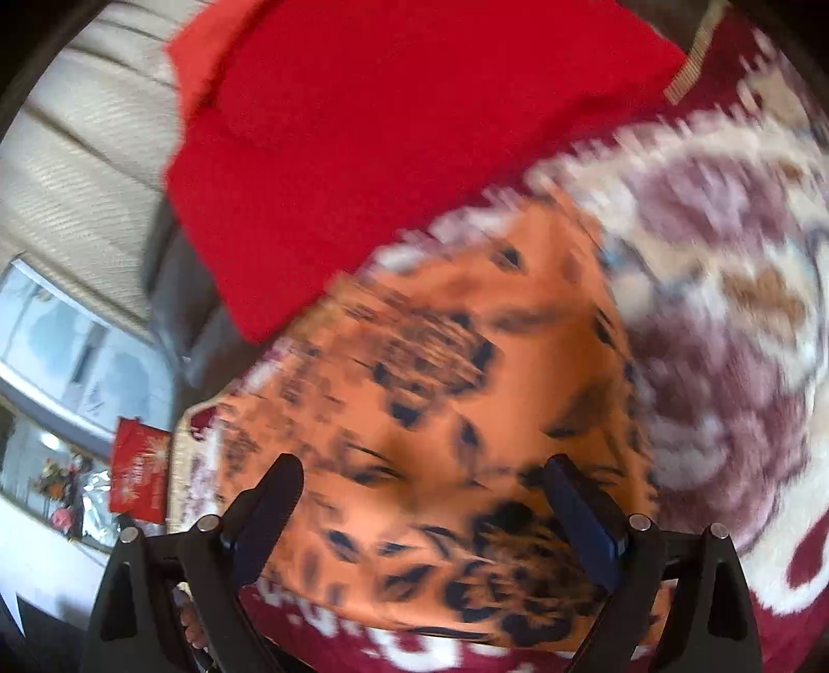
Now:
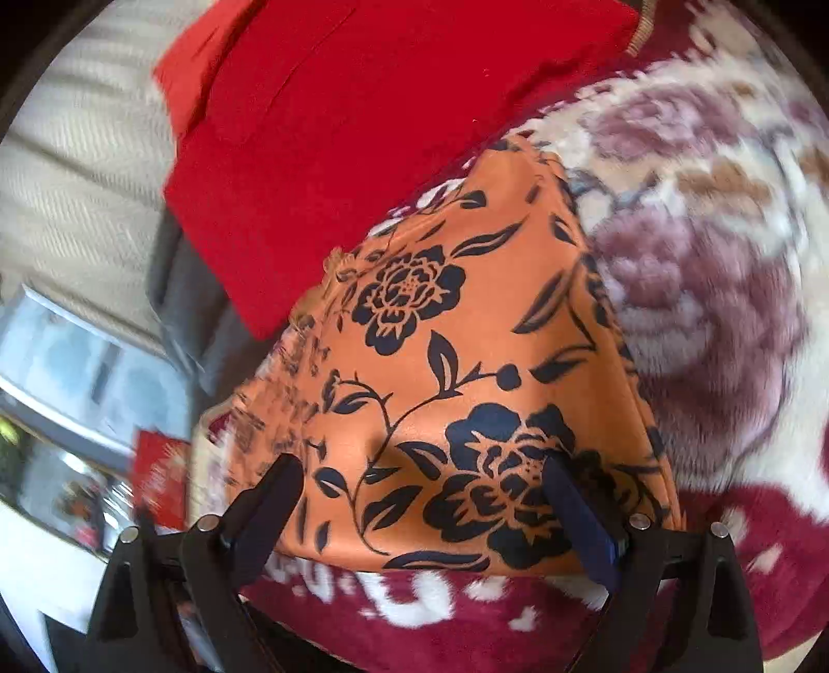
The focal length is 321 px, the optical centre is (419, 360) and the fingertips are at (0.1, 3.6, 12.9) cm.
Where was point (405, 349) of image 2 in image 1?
[429, 429]
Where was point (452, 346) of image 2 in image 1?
[478, 435]
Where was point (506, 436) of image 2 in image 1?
[522, 532]
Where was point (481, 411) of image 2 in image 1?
[500, 506]
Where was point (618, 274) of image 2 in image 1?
[651, 377]
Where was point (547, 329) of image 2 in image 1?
[578, 440]
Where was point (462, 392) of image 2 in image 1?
[484, 484]
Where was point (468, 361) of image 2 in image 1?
[493, 454]
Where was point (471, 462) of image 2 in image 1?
[486, 550]
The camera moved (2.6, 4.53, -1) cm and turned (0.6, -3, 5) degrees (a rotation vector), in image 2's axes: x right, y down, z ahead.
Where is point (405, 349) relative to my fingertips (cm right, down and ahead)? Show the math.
Same point in image 1: (429, 429)
Lens distortion: small
Without the rotation = (429, 429) rotated by (-0.6, 3, -5) degrees = (452, 431)
Parallax in y = 431 - 349 = 82 px
Pixels from centre = 431 - 360 = 71 px
Depth = (focal length × move down - pixels from centre × move ahead) / parallax = (321 × 4.53 - 71 × (-1)) / 82 = (1454.13 - (-71)) / 82 = 1525.13 / 82 = 18.6 cm
Right of the camera = (x - centre x) × depth / focal length = (405 - 419) × 18.6 / 321 = -0.8 cm
Down from the camera = (y - centre y) × depth / focal length = (349 - 360) × 18.6 / 321 = -0.6 cm
From the fingertips = (right, down, depth) - fingertips = (-0.8, -0.6, 18.6) - (0.1, 3.6, 12.9) = (-0.9, -4.2, 5.7) cm
Between the fingers? no
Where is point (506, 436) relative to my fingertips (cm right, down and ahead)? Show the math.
Same point in image 1: (522, 532)
Lens distortion: too large to triangulate
Depth ≈ 12.6 cm
Right of the camera ≈ 3.6 cm
Down from the camera ≈ 3.1 cm
From the fingertips = (right, down, depth) - fingertips = (3.6, 3.1, 12.6) - (0.1, 3.6, 12.9) = (3.5, -0.5, -0.3) cm
Between the fingers? maybe
